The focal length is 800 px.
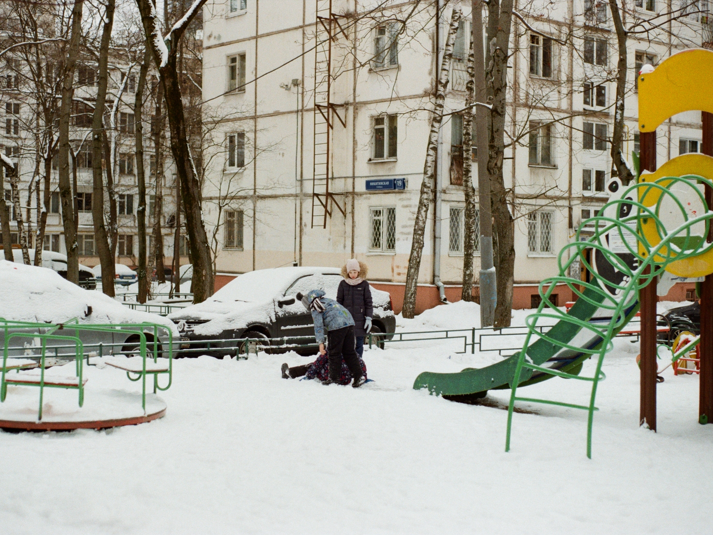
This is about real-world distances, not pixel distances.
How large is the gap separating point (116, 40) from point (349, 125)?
36.5 feet

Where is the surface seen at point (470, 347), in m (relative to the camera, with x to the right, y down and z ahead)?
(2.07, 1.46, 14.62)

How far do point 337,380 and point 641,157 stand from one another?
14.7 ft

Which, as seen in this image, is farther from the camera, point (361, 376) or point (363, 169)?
point (363, 169)

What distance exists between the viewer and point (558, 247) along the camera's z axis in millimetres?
28173

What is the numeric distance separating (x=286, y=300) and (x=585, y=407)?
7.41m

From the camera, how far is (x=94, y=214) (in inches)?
828

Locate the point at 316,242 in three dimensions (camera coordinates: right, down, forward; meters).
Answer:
(-1.39, -0.85, 27.79)

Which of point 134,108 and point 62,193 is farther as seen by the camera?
point 134,108

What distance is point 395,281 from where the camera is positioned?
2547 cm

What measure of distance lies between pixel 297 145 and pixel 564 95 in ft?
30.4

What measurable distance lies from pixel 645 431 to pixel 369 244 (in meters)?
19.2

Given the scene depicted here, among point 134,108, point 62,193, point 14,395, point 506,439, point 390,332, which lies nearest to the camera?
point 506,439

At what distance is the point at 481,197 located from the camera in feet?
51.0

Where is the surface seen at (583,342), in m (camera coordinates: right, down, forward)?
(2.17, 0.72, 7.72)

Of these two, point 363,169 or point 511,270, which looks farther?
point 363,169

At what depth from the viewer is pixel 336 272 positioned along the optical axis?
1493 centimetres

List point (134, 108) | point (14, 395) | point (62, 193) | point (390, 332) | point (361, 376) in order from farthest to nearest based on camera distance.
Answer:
1. point (134, 108)
2. point (62, 193)
3. point (390, 332)
4. point (361, 376)
5. point (14, 395)

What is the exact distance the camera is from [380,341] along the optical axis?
13.9 meters

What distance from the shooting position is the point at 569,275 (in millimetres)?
26312

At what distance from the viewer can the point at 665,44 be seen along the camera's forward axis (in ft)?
67.5

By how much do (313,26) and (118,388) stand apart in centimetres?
2098

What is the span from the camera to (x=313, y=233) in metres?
27.9
